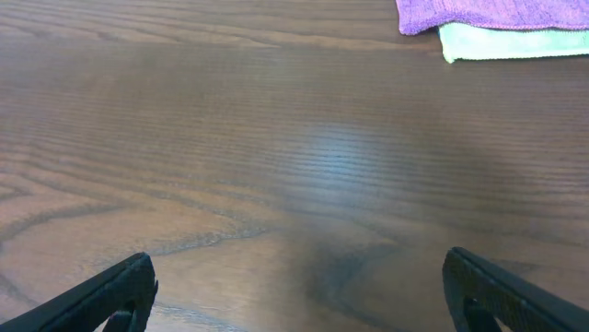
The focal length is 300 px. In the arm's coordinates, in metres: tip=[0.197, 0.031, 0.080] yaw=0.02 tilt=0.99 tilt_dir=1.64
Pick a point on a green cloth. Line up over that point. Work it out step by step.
Green cloth: pixel (471, 42)
Spot straight below the gripper: (303, 310)
Error right in the image ≈ 0.149 m
Error up in the image ≈ 0.207 m
Image right, in the arm's axes = (cos(yaw), sin(yaw)) = (cos(0.02), sin(0.02)) = (1.000, 0.020)
Image up, in the arm's axes = (-sin(yaw), cos(yaw)) = (-0.020, 1.000)
Move = error right × image right + error up × image up = 0.149 × (1.000, 0.020) + 0.207 × (-0.020, 1.000) = (0.145, 0.210) m
Goal = tip + move = (0.197, 0.031) + (0.145, 0.210) = (0.342, 0.241) m
Distance to move = √(0.145² + 0.210²) = 0.255 m
Lined up already (within 0.02 m)? 0.255 ≥ 0.02, so no
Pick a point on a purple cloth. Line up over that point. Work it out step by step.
Purple cloth: pixel (500, 14)
Spot straight below the gripper: (303, 310)
Error right in the image ≈ 0.167 m
Error up in the image ≈ 0.218 m
Image right, in the arm's axes = (cos(yaw), sin(yaw)) = (cos(0.02), sin(0.02)) = (1.000, 0.020)
Image up, in the arm's axes = (-sin(yaw), cos(yaw)) = (-0.020, 1.000)
Move = error right × image right + error up × image up = 0.167 × (1.000, 0.020) + 0.218 × (-0.020, 1.000) = (0.163, 0.221) m
Goal = tip + move = (0.197, 0.031) + (0.163, 0.221) = (0.360, 0.252) m
Distance to move = √(0.163² + 0.221²) = 0.275 m
Lined up already (within 0.02 m)? 0.275 ≥ 0.02, so no
